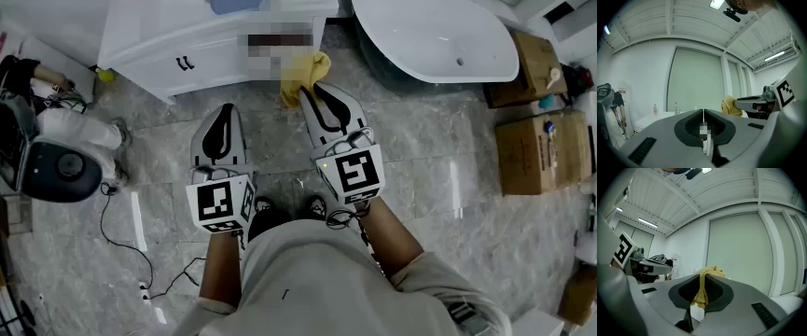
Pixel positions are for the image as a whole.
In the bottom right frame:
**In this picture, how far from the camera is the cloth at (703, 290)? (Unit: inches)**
3.8 in

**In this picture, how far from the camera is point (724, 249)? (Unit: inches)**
44.6 in

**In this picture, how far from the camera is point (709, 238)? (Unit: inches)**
56.8 in

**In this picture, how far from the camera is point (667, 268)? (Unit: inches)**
5.3 in

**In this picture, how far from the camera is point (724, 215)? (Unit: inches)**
50.5 in

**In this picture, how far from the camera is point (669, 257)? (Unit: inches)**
98.2 in

